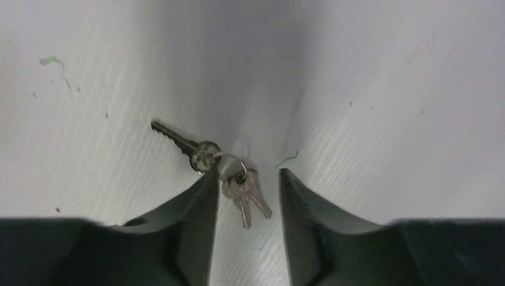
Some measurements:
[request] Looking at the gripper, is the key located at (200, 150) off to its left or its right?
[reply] Hmm, left.
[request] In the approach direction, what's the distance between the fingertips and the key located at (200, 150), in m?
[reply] About 0.011 metres, forward only.
